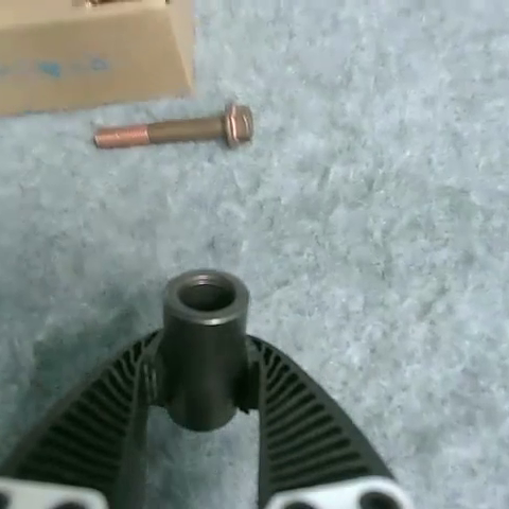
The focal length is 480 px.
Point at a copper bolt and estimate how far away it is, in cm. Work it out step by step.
Position in the image: (175, 129)
Opposite edges: (114, 126), (252, 124)
Size in the image = √((252 - 114)² + (126 - 124)²) = 138 px
True size ≈ 6.7 cm
Depth = focal length · true size / size in the image = 480 · 6.7 / 138 = 23.3 cm
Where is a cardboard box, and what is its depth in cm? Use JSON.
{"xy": [37, 74], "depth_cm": 22.2}
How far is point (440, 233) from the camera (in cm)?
18.6
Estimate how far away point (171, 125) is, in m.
0.220
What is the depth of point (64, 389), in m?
0.182
